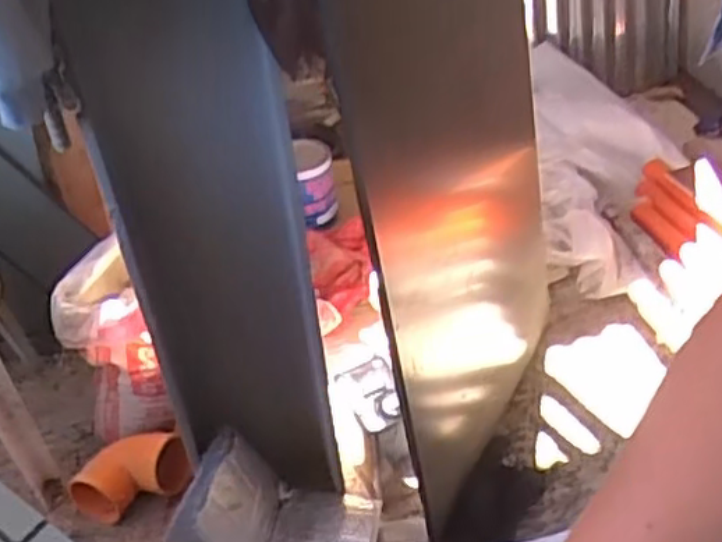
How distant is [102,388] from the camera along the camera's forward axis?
1.73 meters

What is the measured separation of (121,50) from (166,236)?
0.41 m

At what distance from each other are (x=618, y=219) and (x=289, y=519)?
1079mm

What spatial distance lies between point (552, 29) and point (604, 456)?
118.9 cm

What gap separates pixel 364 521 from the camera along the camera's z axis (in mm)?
1615

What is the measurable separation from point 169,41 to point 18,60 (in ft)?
0.67

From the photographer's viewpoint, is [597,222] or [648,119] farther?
[648,119]

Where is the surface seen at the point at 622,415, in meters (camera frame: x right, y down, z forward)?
(0.530, 0.293, 1.775)

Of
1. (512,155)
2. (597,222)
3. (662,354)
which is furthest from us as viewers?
(512,155)

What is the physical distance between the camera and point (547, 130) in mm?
2190

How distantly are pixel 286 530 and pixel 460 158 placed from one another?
1.17 m

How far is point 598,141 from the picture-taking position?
7.386ft

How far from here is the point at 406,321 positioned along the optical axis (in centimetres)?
202.3

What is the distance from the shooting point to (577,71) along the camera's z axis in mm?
2406

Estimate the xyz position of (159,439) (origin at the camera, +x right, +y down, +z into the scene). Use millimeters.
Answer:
(-380, 318, 1669)

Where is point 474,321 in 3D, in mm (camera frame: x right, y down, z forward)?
(261, 115, 2009)

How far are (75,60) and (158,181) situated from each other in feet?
0.90

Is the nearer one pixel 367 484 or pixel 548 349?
pixel 367 484

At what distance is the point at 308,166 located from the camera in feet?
7.09

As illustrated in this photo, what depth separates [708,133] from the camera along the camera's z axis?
2367mm

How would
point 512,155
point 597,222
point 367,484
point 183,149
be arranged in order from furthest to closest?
1. point 512,155
2. point 597,222
3. point 367,484
4. point 183,149

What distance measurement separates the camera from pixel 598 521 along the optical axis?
50.2 centimetres

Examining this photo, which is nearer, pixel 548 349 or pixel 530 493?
pixel 530 493
